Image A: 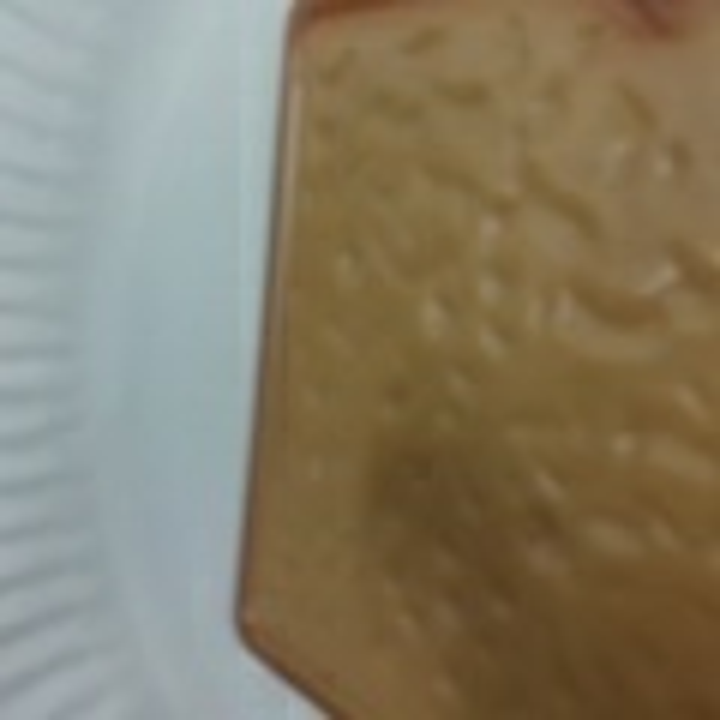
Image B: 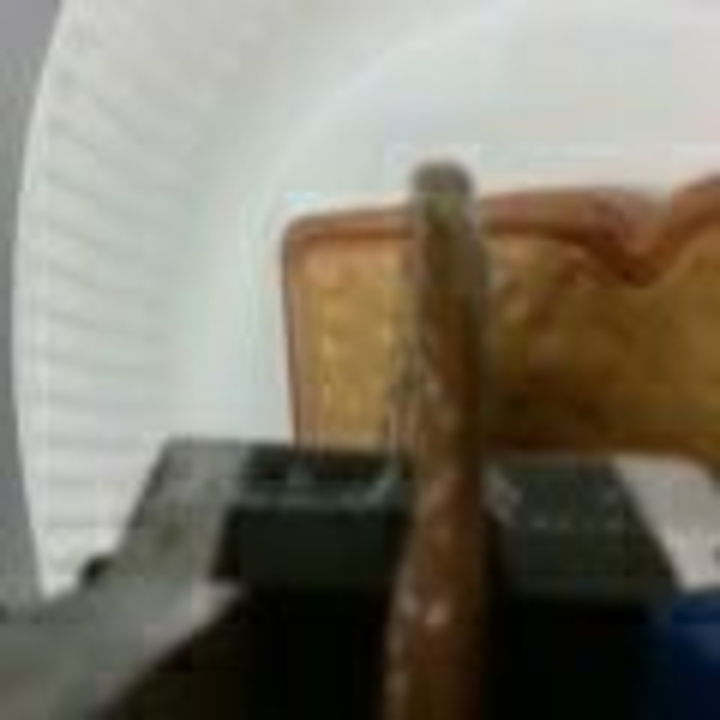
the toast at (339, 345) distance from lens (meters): 0.119
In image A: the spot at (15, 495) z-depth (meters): 0.161
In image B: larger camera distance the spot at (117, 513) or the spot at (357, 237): spot at (117, 513)
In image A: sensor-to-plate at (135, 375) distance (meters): 0.154
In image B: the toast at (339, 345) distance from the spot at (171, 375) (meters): 0.063
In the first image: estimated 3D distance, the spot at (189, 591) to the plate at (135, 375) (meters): 0.037
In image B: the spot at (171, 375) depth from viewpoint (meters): 0.172
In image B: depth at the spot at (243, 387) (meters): 0.167
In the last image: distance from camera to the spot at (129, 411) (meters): 0.176
